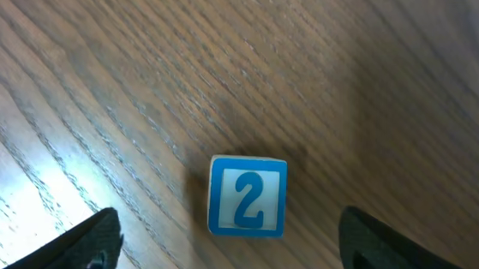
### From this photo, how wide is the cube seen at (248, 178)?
3 cm, roughly.

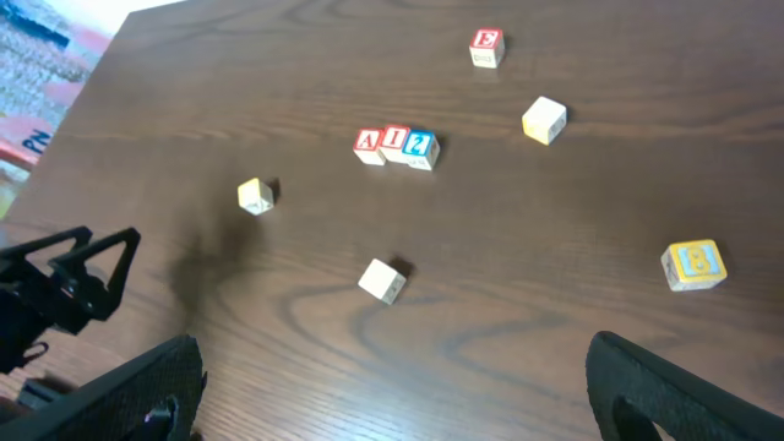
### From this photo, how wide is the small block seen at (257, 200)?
4 cm, roughly.

